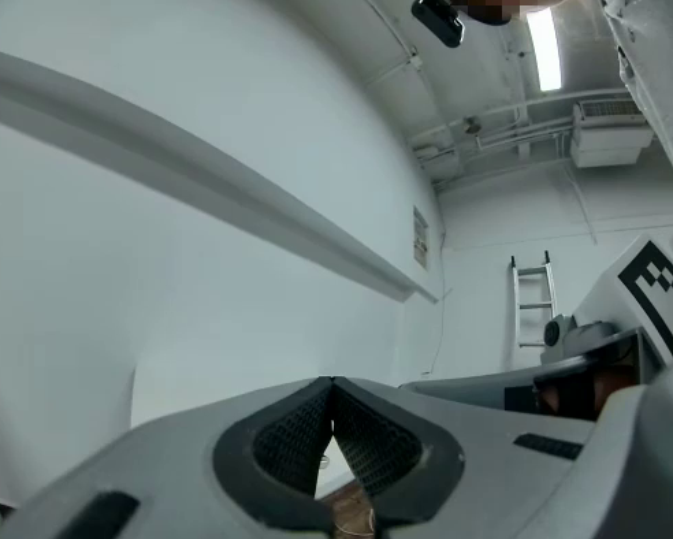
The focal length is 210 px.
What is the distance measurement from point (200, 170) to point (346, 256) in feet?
2.974

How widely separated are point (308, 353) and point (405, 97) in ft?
7.651

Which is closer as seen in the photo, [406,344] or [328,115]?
[328,115]

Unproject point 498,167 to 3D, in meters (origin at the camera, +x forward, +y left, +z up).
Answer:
(2.195, -2.146, 1.367)

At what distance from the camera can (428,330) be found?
2034mm

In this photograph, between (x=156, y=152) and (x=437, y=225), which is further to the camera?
(x=437, y=225)

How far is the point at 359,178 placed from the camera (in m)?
1.206

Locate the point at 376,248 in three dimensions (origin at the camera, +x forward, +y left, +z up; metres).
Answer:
(1.252, -0.247, 0.131)

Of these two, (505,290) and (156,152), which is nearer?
(156,152)

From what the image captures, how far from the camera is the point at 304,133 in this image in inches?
35.16

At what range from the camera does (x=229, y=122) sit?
1.997 feet

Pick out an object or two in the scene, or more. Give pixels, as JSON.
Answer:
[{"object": "ladder", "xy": [532, 300]}, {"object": "ceiling light", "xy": [543, 47]}]

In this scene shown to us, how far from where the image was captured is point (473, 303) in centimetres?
201.5

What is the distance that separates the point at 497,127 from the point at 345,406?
9.757 feet

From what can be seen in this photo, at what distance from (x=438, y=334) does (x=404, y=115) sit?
2360 millimetres

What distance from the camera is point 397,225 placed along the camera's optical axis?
153.9 cm

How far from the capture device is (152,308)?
520mm

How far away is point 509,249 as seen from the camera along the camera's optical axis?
6.397ft
